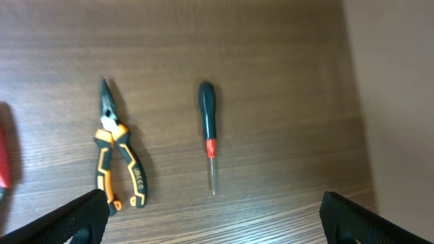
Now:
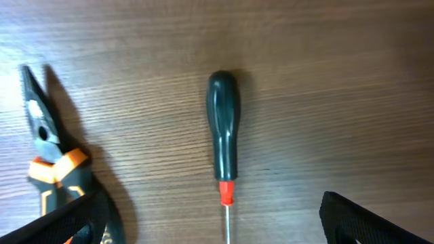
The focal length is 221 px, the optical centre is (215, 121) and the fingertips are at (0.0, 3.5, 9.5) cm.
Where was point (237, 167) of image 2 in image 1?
[216, 132]
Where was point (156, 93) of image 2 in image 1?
[170, 95]
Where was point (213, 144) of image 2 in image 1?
[202, 119]
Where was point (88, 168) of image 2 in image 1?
[129, 137]
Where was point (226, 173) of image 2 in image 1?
[210, 134]
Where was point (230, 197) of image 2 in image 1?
[213, 151]
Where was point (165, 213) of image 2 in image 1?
[173, 170]
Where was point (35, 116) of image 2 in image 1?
[105, 103]
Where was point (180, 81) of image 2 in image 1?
[183, 89]
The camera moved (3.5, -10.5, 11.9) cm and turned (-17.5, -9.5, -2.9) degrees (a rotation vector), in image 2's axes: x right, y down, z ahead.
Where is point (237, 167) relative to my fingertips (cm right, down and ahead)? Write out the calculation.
Match in image 1: (216, 132)
Lens distortion: small
Without the rotation = (216, 132) rotated by (17.5, 9.5, 2.9) degrees = (255, 64)
Disparity in y = 64 - 167 = -103 px
Pixels from centre = 64 - 121 = -57 px
Depth = (focal length · move down - pixels from centre · move ahead) / disparity = (221 · (-10.5) - (-57) · 11.9) / (-103) = (-2320.5 - (-678.3)) / (-103) = -1642.2 / (-103) = 15.9 cm
Right of the camera = (x - centre x) · depth / focal length = (237 - 215) · 15.9 / 221 = 1.6 cm
Down from the camera = (y - centre y) · depth / focal length = (167 - 121) · 15.9 / 221 = 3.3 cm
Offset = (right, down, depth) - fingertips = (1.6, 3.3, 15.9) - (0.0, 3.5, 9.5) = (1.6, -0.2, 6.4) cm
Would closing now pinch that exact spot? no
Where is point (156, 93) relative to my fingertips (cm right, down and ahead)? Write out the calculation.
Match in image 1: (170, 95)
Lens distortion: small
Without the rotation = (170, 95) rotated by (17.5, 9.5, 2.9) degrees = (208, 21)
Disparity in y = 21 - 93 = -72 px
Pixels from centre = 21 - 121 = -100 px
Depth = (focal length · move down - pixels from centre · move ahead) / disparity = (221 · (-10.5) - (-100) · 11.9) / (-72) = (-2320.5 - (-1190)) / (-72) = -1130.5 / (-72) = 15.7 cm
Right of the camera = (x - centre x) · depth / focal length = (156 - 215) · 15.7 / 221 = -4.2 cm
Down from the camera = (y - centre y) · depth / focal length = (93 - 121) · 15.7 / 221 = -2.0 cm
Offset = (right, down, depth) - fingertips = (-4.2, -2.0, 15.7) - (0.0, 3.5, 9.5) = (-4.2, -5.5, 6.2) cm
Would closing now pinch that exact spot? no
